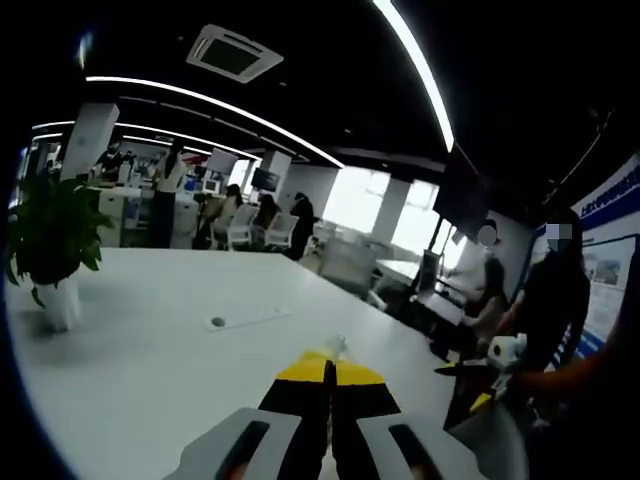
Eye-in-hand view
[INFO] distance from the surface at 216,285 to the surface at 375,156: 4.0 m
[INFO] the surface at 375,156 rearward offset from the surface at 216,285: 3.1 m
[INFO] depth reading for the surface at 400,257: 4.2 m
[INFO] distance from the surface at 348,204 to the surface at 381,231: 1.1 m
